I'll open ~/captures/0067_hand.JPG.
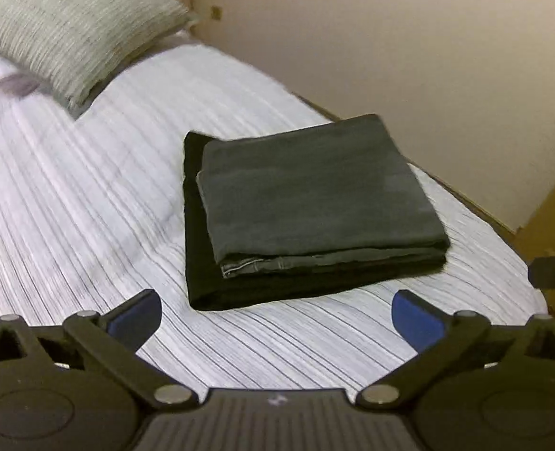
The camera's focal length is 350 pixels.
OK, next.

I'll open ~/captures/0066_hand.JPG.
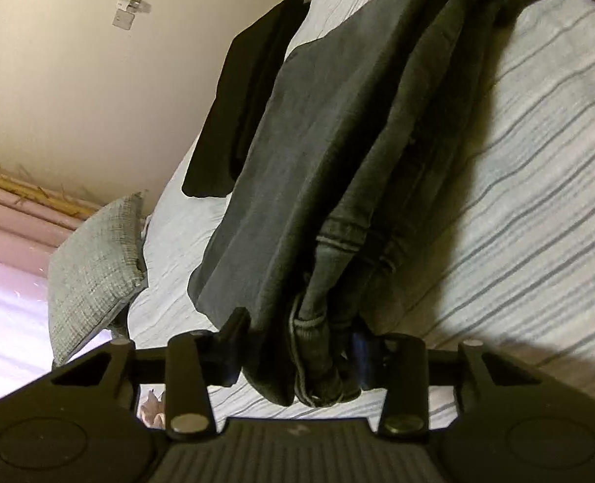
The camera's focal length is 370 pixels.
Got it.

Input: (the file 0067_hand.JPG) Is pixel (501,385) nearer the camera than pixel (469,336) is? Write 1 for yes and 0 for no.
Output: 1
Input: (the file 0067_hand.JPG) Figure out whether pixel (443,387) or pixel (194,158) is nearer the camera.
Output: Pixel (443,387)
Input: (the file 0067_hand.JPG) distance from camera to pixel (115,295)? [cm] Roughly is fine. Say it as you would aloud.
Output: Thirty-nine centimetres
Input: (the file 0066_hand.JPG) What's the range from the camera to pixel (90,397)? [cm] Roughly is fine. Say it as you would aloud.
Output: Six centimetres
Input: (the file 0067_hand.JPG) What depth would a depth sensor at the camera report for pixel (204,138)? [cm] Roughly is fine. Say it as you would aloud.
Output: Fifty-one centimetres
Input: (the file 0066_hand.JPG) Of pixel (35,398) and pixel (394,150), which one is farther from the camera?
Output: Pixel (394,150)
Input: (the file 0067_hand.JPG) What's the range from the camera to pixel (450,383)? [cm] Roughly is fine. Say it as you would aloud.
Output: Six centimetres
